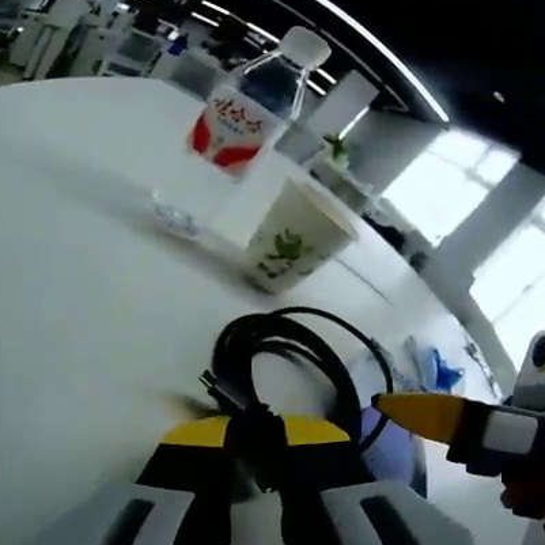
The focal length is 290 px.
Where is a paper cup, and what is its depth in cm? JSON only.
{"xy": [305, 229], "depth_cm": 19.5}
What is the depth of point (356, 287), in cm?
39.9
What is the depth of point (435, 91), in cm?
266.8
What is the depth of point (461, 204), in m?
2.589
